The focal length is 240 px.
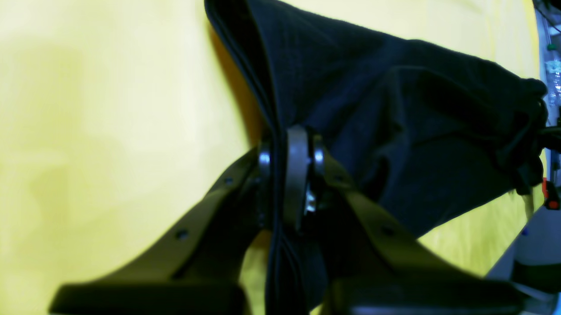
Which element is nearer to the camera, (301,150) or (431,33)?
(301,150)

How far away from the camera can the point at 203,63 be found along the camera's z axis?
0.135m

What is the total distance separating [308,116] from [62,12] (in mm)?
130

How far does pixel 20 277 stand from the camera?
0.315ft

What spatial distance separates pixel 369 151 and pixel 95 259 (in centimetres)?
17.6

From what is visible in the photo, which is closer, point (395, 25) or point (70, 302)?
point (70, 302)

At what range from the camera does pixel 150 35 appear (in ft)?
0.407

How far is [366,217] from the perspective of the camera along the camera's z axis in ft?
0.235

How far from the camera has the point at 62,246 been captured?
0.104 m

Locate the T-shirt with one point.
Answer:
(373, 109)

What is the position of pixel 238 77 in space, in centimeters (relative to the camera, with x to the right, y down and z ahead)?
(-2.5, -4.8, 14.5)

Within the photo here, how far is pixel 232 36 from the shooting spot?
0.130 m

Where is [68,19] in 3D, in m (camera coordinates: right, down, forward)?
(-0.095, -0.062, 0.109)

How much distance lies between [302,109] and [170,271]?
0.395 feet

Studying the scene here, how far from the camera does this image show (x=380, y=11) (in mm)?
223

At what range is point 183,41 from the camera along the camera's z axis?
0.427ft

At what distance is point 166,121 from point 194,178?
0.106 feet

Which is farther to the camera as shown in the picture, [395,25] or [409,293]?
[395,25]
